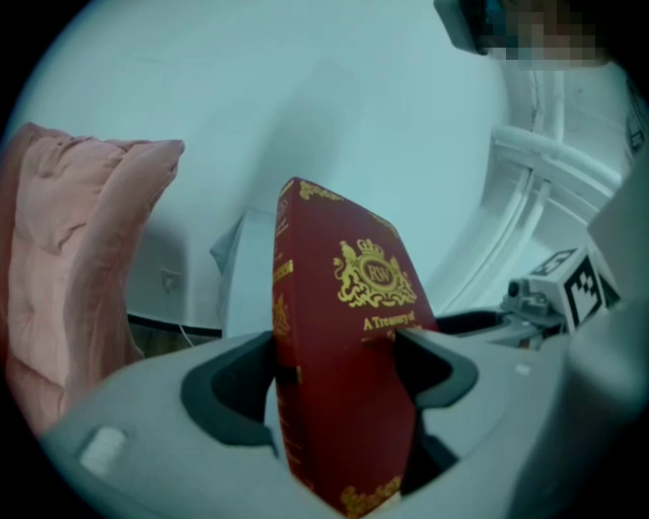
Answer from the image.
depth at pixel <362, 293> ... 110 millimeters
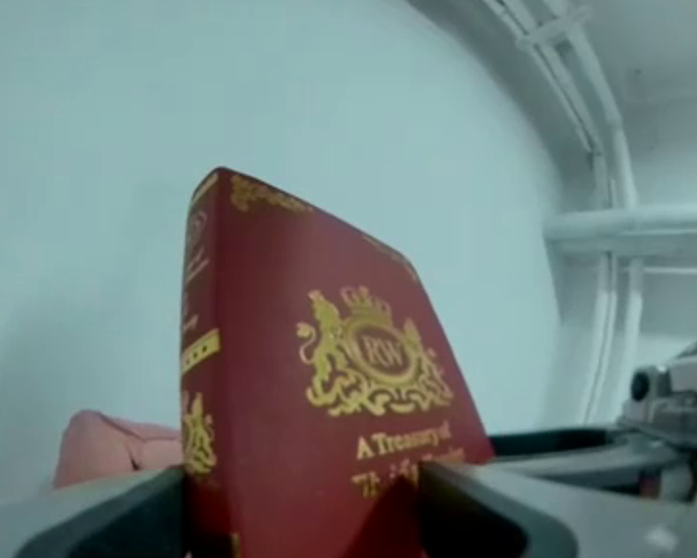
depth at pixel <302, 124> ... 913 millimeters
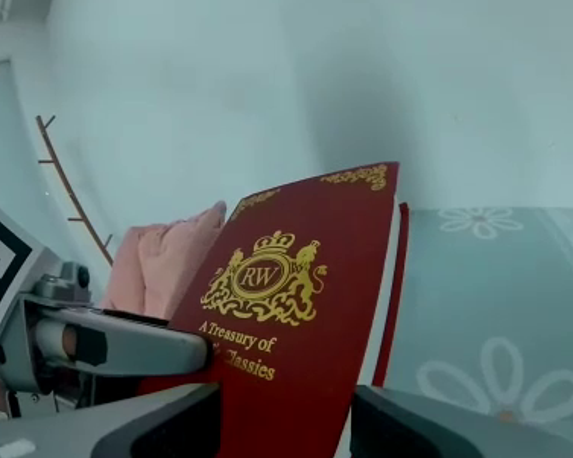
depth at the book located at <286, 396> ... 81 millimeters
